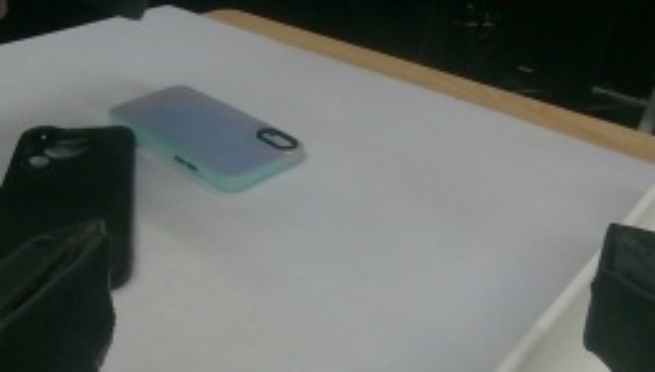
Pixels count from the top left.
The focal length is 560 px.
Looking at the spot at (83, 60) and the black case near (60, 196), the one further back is the spot at (83, 60).
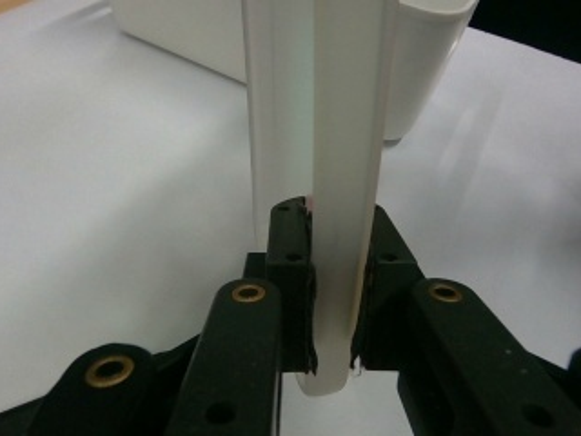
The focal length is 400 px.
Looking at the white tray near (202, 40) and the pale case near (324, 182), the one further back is the white tray.
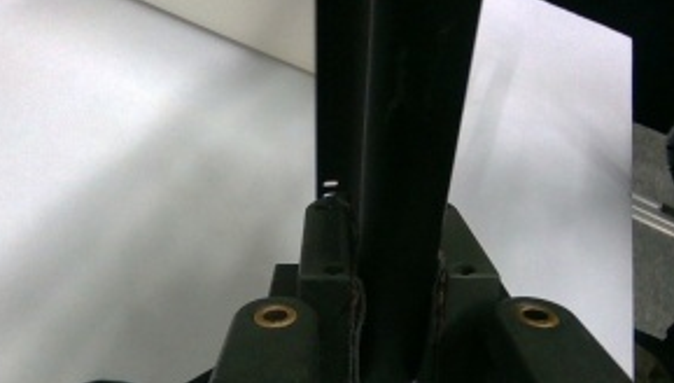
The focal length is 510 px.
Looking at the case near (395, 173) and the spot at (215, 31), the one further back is the spot at (215, 31).
